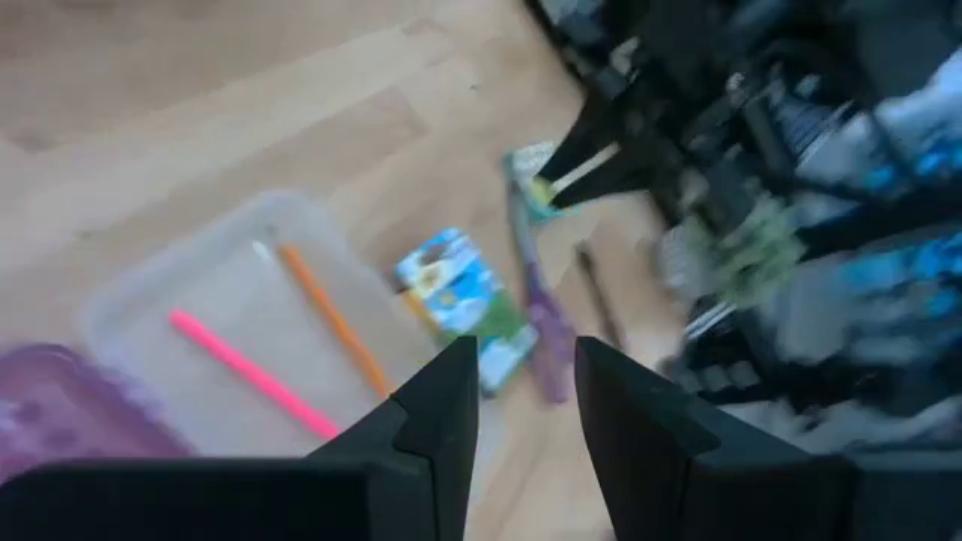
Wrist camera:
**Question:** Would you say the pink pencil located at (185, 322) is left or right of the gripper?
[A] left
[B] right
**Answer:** [A]

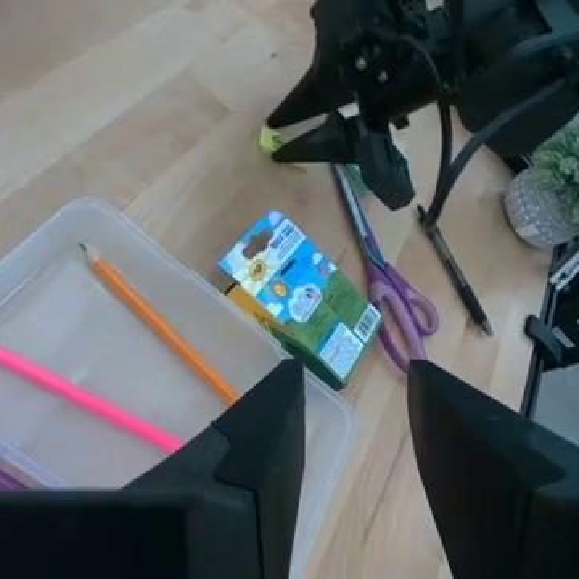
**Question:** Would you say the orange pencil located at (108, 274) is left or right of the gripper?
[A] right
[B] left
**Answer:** [B]

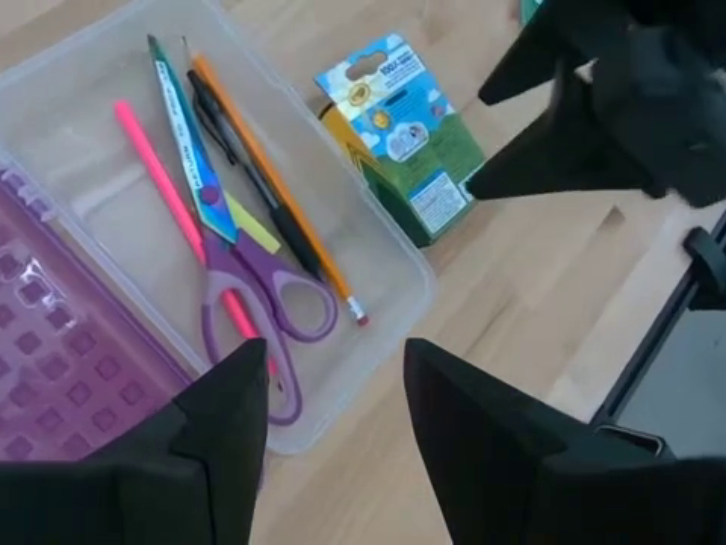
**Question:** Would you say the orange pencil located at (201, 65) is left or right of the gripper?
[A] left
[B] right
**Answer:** [A]

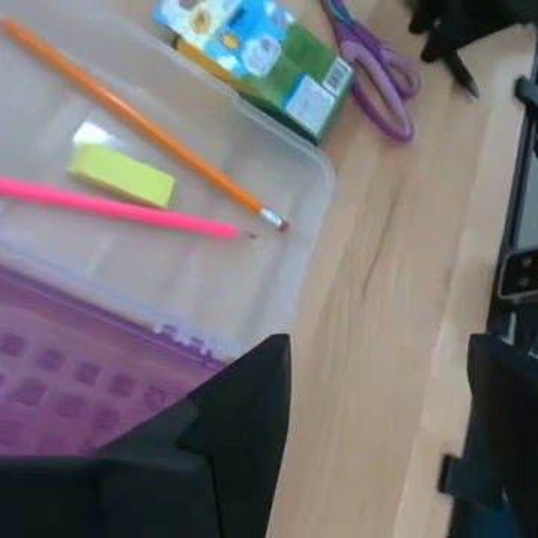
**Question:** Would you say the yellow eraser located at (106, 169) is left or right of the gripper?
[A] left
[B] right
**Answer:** [A]

